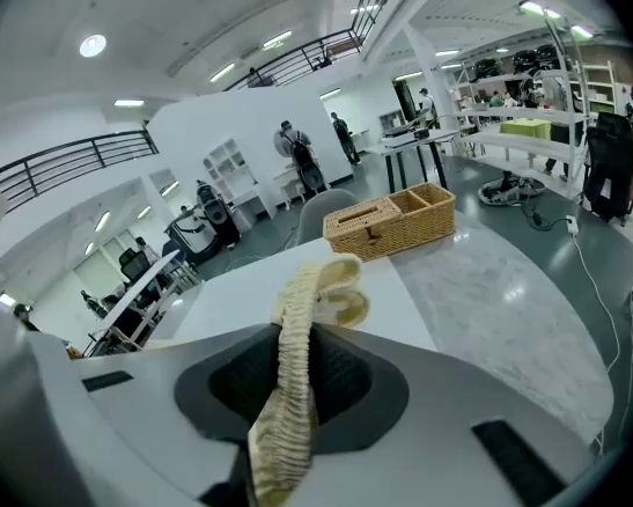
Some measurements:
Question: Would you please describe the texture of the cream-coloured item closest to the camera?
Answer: It has a soft, ribbed texture with many gathered ridges running across it.

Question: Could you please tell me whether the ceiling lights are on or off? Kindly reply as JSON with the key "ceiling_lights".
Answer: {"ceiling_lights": "on"}

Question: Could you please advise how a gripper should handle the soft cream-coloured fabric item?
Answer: Pinch it gently, without snagging the fabric.

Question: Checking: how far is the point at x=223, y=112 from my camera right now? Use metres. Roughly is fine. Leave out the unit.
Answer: 2.6

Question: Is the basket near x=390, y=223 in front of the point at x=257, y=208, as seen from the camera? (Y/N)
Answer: Y

